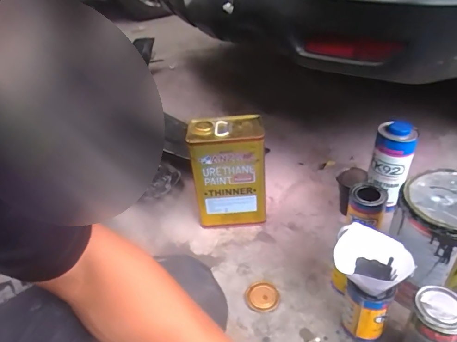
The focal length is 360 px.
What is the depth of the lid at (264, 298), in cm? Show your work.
Edge pixels: (244, 296), (280, 296)
Actual size ~ 7.1 cm
Size in the image = 280 - 244 = 36 px
Depth = focal length * actual size / size in the image = 360 * 7.1 / 36 = 71.0 cm
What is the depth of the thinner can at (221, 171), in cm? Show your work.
Edge pixels: (225, 116), (225, 226)
Actual size ~ 26.2 cm
Size in the image = 226 - 116 = 110 px
Depth = focal length * actual size / size in the image = 360 * 26.2 / 110 = 85.7 cm
